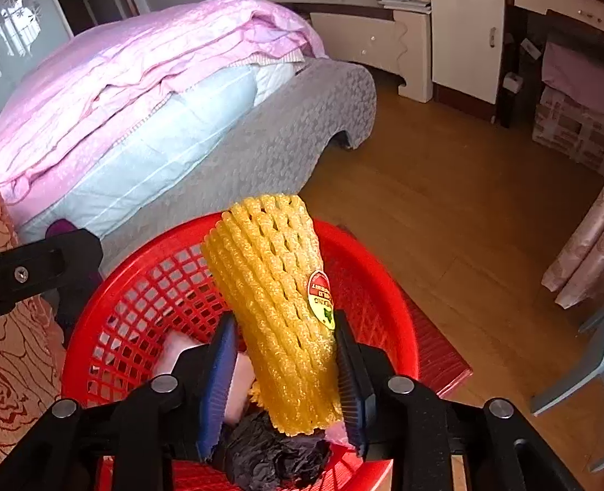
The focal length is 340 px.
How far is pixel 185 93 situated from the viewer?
0.687 metres

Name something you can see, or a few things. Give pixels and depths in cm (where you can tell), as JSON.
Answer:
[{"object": "red basket", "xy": [110, 295], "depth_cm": 20.1}, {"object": "yellow foam net", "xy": [280, 317]}, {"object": "crumpled black bag", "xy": [276, 454], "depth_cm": 20.1}]

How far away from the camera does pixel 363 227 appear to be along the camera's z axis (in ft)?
2.969

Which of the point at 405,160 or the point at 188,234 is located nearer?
the point at 188,234

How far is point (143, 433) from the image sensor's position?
58 millimetres

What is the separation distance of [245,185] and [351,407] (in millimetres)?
771

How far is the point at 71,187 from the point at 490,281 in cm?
97.6

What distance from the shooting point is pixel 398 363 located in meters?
0.144

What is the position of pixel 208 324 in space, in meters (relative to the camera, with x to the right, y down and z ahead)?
(-0.077, 0.066, 0.271)

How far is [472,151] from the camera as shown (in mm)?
1019

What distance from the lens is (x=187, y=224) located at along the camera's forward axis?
223 millimetres

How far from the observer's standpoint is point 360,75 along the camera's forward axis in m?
0.910

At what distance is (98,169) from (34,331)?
18.25 inches

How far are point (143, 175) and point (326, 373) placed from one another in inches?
28.61

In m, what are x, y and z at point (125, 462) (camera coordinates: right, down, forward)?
(-0.033, 0.042, 0.049)

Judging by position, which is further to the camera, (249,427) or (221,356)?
(249,427)

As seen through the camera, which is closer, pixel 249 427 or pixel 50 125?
pixel 249 427

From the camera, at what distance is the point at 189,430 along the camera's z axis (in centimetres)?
6.5
